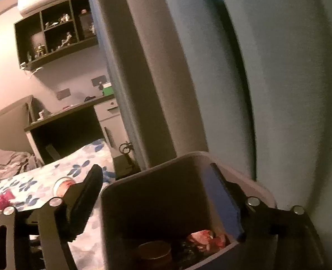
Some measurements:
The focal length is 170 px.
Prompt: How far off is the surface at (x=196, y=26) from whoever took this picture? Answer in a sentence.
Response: The distance from the camera to the surface at (x=196, y=26) is 20.9 centimetres.

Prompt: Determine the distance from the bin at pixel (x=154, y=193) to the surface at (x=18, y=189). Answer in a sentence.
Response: Measured in 3D, the distance from the bin at pixel (x=154, y=193) to the surface at (x=18, y=189) is 54.2 centimetres.

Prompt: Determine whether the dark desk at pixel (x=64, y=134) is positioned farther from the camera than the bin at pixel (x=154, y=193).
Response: yes

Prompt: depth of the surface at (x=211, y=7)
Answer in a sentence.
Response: In camera coordinates, the surface at (x=211, y=7) has a depth of 17.1 centimetres.

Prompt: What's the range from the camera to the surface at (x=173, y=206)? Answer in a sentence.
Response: The z-distance from the camera to the surface at (x=173, y=206) is 37.1 centimetres.

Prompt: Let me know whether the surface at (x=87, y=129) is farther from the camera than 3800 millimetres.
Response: no

